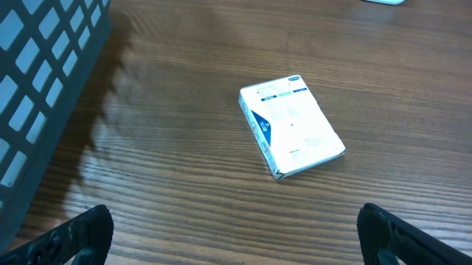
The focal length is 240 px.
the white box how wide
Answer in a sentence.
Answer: The breadth of the white box is about 8.0 cm.
